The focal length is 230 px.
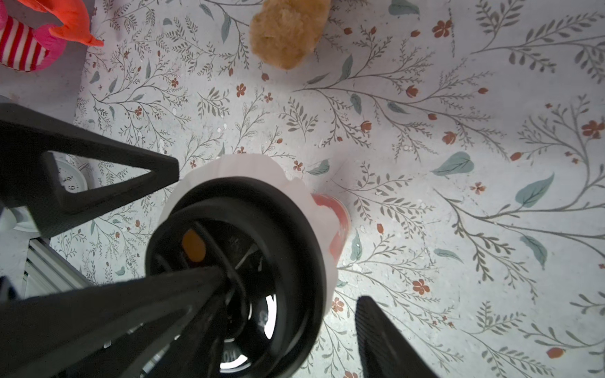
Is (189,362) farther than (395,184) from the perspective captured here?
No

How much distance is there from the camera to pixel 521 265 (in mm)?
216

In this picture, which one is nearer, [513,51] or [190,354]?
[190,354]

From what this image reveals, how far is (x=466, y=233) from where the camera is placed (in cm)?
22.9

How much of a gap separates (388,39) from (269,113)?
0.511 feet

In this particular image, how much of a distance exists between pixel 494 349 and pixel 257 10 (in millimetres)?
434

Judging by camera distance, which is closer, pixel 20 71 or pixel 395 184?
pixel 395 184

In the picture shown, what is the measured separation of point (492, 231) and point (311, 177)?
0.586 feet

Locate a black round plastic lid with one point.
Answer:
(284,208)

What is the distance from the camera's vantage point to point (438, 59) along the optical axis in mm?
234

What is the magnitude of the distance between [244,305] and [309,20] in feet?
0.77

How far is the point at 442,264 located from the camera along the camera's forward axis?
23.6 centimetres

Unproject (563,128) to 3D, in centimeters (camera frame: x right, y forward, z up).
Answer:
(21.9, 20.5, 4.8)

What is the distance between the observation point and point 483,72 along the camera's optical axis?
223 millimetres

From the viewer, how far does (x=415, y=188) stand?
0.797 feet

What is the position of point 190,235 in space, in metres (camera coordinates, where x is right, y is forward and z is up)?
(-0.049, 0.100, -0.019)

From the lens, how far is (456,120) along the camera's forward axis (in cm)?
23.0

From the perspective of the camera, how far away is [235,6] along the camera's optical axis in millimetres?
315
